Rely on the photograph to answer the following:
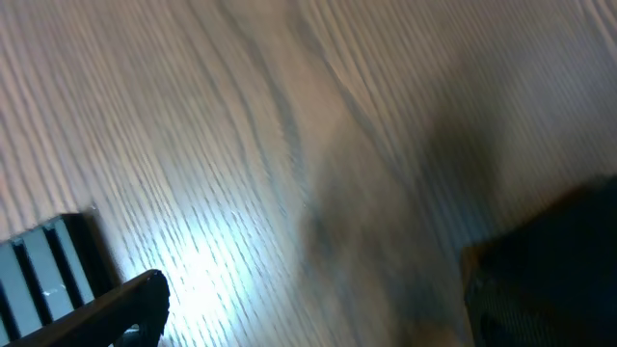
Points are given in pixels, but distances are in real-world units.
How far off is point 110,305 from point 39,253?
0.17 metres

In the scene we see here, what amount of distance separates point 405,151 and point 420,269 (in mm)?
81

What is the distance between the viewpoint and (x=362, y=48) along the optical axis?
0.23 m

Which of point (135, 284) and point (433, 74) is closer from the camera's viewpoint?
point (135, 284)

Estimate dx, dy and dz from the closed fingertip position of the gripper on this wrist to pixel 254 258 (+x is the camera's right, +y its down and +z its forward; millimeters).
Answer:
(-37, 23, 114)

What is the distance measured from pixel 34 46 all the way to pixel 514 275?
0.37 metres

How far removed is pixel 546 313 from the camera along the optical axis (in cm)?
6.4

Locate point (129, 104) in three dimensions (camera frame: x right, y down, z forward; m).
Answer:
(-0.129, -0.049, 0.220)

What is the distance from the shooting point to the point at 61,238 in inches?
7.53

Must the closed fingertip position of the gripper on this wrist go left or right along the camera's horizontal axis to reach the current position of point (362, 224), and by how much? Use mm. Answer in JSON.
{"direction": "right", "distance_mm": 36}

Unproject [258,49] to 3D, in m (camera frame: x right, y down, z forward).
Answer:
(-0.038, -0.090, 0.226)

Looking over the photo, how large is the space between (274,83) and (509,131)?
0.17 meters

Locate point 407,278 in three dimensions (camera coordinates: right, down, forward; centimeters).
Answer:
(6.4, 7.0, 21.0)

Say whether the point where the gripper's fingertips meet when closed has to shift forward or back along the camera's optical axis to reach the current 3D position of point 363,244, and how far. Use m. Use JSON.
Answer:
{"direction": "forward", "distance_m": 0.116}

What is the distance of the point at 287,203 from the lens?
0.21 meters

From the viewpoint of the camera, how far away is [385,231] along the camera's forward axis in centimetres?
21.3

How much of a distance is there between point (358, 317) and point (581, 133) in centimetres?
20.6

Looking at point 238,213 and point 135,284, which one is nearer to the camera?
point 135,284

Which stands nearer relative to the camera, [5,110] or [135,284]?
[135,284]

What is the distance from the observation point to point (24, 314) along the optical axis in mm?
181

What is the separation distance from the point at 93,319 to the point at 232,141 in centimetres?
16.2

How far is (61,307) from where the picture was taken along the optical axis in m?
0.18

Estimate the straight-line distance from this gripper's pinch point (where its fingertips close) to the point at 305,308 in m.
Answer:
0.12

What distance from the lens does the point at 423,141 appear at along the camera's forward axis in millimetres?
221

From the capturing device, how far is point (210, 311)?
205 mm
